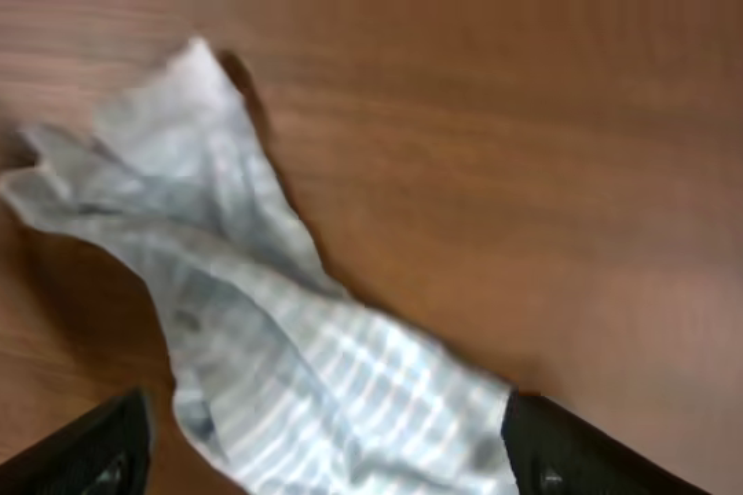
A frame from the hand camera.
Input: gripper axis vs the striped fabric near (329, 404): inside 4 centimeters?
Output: no
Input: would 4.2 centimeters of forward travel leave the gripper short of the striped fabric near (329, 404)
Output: yes
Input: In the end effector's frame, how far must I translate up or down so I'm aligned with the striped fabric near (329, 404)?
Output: 7.6 centimeters down
